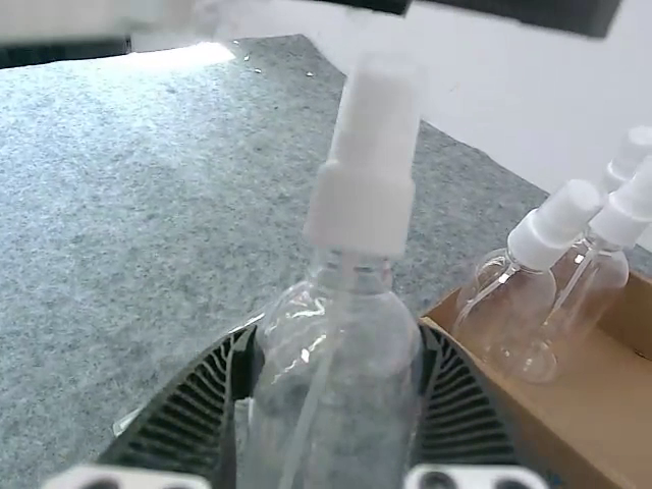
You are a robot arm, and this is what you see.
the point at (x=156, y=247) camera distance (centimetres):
31.1
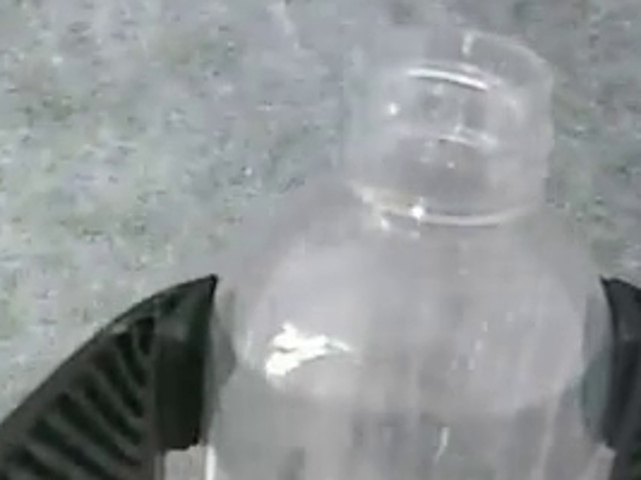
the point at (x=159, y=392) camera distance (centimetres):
11.7
